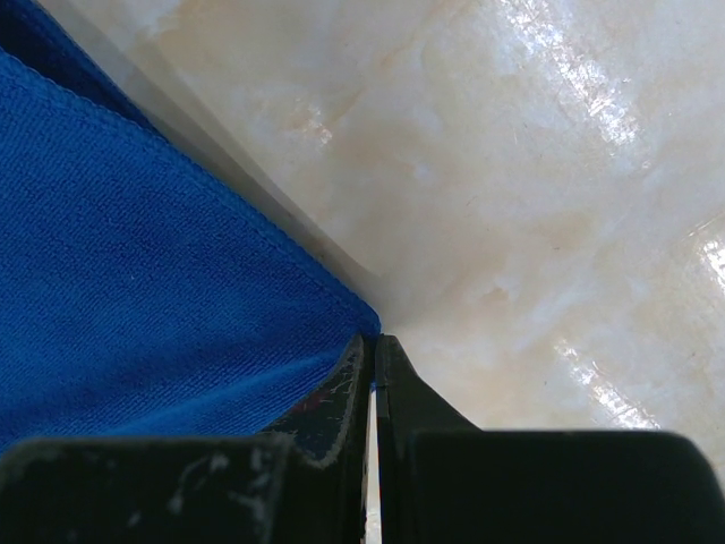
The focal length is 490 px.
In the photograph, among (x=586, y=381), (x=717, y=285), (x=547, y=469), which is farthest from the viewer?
(x=586, y=381)

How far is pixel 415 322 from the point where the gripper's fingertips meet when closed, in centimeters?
1.5

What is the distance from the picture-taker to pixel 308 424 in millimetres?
80

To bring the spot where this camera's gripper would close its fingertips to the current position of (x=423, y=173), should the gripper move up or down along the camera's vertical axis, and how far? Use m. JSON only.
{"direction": "up", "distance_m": 0.048}

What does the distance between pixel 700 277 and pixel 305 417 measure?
12.7 cm

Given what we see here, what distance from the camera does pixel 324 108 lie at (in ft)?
0.42

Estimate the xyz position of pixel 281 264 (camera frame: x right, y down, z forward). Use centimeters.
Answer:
(-2.3, -0.2, 14.3)

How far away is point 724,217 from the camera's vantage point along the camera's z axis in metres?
0.13

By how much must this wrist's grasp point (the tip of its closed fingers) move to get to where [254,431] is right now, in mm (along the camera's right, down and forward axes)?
(-41, 32, 18)

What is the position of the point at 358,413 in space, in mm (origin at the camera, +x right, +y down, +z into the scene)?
(-1, 25, 86)

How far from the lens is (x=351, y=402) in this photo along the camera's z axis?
9.1 cm

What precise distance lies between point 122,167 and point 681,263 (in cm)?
15.9

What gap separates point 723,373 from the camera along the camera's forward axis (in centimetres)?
15.6

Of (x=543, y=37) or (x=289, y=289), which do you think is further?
(x=289, y=289)

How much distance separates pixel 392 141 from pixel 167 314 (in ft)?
0.28

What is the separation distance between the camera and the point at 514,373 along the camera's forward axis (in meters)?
0.16

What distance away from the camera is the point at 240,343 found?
6.11 inches

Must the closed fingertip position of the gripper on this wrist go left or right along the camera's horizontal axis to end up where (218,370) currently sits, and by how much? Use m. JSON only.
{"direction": "left", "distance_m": 0.051}

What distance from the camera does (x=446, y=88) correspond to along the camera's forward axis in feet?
0.40

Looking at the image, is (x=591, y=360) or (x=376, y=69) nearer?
(x=376, y=69)

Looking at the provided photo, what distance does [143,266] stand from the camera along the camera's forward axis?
5.71 inches

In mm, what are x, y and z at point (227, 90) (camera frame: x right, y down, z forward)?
(-34, -46, 127)

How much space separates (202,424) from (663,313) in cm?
15.4

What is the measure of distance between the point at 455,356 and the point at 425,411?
0.257 feet

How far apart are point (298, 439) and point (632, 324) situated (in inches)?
4.81

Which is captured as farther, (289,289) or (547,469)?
(289,289)

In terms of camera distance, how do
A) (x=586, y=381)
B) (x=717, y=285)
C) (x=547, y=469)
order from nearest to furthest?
(x=547, y=469), (x=717, y=285), (x=586, y=381)
